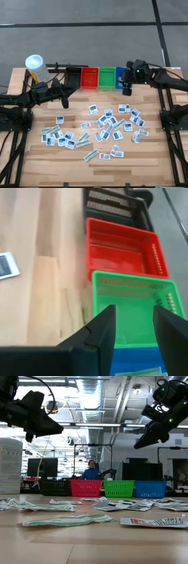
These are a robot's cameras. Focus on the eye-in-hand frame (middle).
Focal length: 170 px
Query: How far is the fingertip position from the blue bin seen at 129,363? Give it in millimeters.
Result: 184 millimeters from the fingertips.
